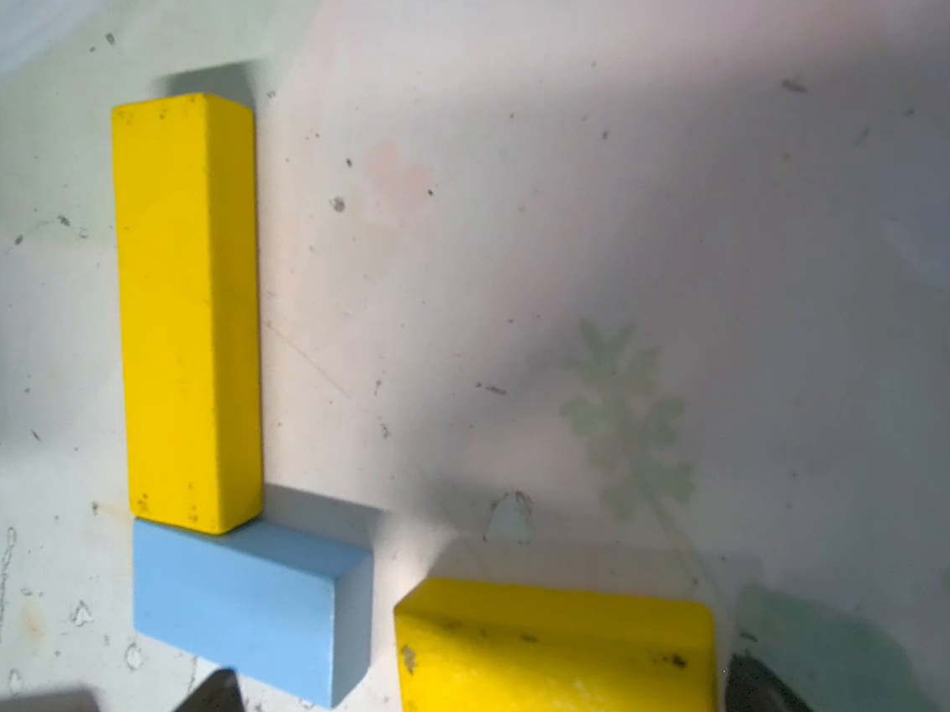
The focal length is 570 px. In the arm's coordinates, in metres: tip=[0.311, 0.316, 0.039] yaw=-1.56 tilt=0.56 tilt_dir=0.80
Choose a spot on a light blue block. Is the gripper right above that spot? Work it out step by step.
Light blue block: pixel (236, 609)
Where the gripper would land: (492, 648)
Error right in the picture ≈ -0.062 m
Error up in the picture ≈ -0.006 m (as if seen from straight overhead; perspective puts the point's pixel above the landing spot)
Picture right, in the arm's axes = (cos(yaw), sin(yaw)) = (cos(-1.56), sin(-1.56)) = (0.011, -1.000)
Picture up, in the arm's axes = (-sin(yaw), cos(yaw)) = (1.000, 0.011)
Move = error right × picture right + error up × picture up = -0.062 × (0.011, -1.000) + (-0.006) × (1.000, 0.011) = (-0.007, 0.062) m
Goal = tip + move = (0.311, 0.316) + (-0.007, 0.062) = (0.304, 0.378) m
Length of the move = √((-0.007)² + 0.062²) = 0.062 m
Lined up (within 0.02 m)? 0.062 ≥ 0.02, so no
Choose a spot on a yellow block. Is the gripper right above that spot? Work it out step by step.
Yellow block: pixel (188, 312)
Where the gripper would land: (492, 648)
Error right in the picture ≈ -0.071 m
Error up in the picture ≈ 0.057 m
Picture right, in the arm's axes = (cos(yaw), sin(yaw)) = (cos(-1.56), sin(-1.56)) = (0.011, -1.000)
Picture up, in the arm's axes = (-sin(yaw), cos(yaw)) = (1.000, 0.011)
Move = error right × picture right + error up × picture up = -0.071 × (0.011, -1.000) + 0.057 × (1.000, 0.011) = (0.056, 0.072) m
Goal = tip + move = (0.311, 0.316) + (0.056, 0.072) = (0.367, 0.388) m
Length of the move = √(0.056² + 0.072²) = 0.091 m
Lined up (within 0.02 m)? 0.091 ≥ 0.02, so no
